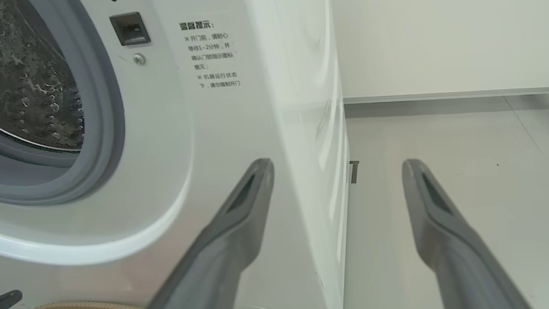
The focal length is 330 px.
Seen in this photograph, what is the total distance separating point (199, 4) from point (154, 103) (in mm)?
83

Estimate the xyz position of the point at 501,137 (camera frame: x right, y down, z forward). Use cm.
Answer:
(48.0, -3.8, 64.7)

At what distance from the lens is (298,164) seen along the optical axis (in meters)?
0.242

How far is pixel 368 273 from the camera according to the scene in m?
0.466

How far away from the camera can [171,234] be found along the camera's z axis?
293mm

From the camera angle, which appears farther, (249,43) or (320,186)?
(320,186)

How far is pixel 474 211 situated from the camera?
510mm

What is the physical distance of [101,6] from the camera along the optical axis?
0.204 meters

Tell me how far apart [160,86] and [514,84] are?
756mm

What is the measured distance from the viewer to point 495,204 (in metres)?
0.510

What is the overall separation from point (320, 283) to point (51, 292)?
0.310 meters

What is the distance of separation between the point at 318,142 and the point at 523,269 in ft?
1.163

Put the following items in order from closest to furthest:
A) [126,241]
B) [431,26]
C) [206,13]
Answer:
[206,13]
[126,241]
[431,26]

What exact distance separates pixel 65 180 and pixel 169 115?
126mm

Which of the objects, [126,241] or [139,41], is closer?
[139,41]

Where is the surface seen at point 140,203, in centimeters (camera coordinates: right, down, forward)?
(-11.4, 4.2, 30.3)

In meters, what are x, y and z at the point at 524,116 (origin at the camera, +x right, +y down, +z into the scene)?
(0.568, -0.089, 0.686)

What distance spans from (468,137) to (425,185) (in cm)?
69.4

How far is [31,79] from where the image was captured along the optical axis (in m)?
0.521

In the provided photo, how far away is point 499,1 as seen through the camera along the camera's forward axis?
0.595 m

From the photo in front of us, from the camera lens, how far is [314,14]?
0.352 metres

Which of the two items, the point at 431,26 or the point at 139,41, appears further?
the point at 431,26

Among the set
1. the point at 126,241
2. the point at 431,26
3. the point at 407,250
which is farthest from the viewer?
the point at 431,26
